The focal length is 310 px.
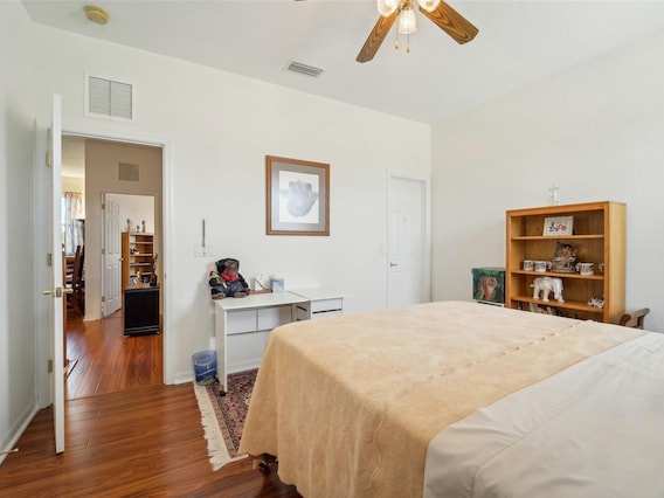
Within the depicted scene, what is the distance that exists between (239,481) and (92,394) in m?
1.66

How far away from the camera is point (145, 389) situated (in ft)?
8.45

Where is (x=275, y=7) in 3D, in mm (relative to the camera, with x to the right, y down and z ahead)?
(-380, -1626, 2126)

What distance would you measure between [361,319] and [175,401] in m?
1.68

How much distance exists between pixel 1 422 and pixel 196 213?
177 cm

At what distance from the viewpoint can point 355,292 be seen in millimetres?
3669

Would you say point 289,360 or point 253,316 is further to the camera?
point 253,316

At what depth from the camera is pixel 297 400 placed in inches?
47.9

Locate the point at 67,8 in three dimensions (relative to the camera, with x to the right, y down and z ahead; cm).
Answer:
(-179, -163, 215)

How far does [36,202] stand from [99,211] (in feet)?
9.24

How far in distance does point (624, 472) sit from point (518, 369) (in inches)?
20.3

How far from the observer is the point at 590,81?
2.69 m

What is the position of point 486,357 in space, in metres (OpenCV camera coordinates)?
(0.58, 0.40, 1.16)

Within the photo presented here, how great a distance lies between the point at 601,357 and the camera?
1.13 metres

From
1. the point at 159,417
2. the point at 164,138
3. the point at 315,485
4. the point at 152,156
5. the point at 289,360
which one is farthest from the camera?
the point at 152,156

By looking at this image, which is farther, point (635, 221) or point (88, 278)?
point (88, 278)

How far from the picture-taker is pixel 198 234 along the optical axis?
9.25 ft

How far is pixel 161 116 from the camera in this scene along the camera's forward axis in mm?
2683

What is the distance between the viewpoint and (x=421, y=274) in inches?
166

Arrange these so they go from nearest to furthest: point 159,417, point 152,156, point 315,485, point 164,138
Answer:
1. point 315,485
2. point 159,417
3. point 164,138
4. point 152,156

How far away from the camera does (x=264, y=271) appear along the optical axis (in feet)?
10.3

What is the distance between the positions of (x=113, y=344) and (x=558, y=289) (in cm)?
477

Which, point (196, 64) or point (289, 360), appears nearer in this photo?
point (289, 360)
